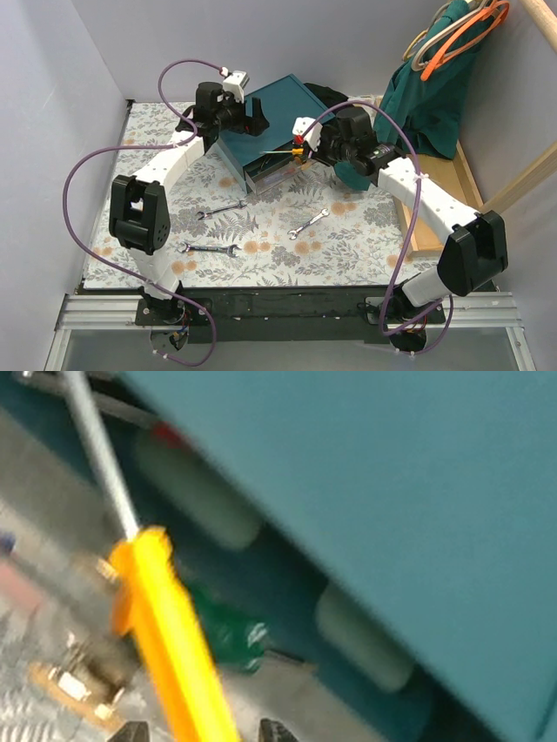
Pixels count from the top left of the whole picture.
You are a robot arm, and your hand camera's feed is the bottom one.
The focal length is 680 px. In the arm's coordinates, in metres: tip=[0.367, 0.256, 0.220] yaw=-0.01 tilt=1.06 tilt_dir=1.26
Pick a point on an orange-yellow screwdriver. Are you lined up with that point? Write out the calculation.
Orange-yellow screwdriver: at (176, 661)
Where the gripper would land if lowered straight down: (12, 729)
Offset right in the image ≈ 0.006 m
Offset up in the image ≈ 0.019 m
Image right, in the arm's axes = (cos(yaw), sin(yaw)) = (cos(-0.01), sin(-0.01)) = (1.000, -0.010)
Image up, in the arm's axes = (-sin(yaw), cos(yaw)) = (0.010, 1.000)
Move = offset right * image right + offset up * image up = 0.006 * (1.000, -0.010) + 0.019 * (0.010, 1.000) = (0.006, 0.019) m
Target = tip + move = (0.367, 0.256) + (0.006, 0.019) = (0.373, 0.275) m
Distance to move = sqrt(0.006^2 + 0.019^2) = 0.01992 m
Lined up (within 0.02 m)? 0.01992 < 0.02, so yes
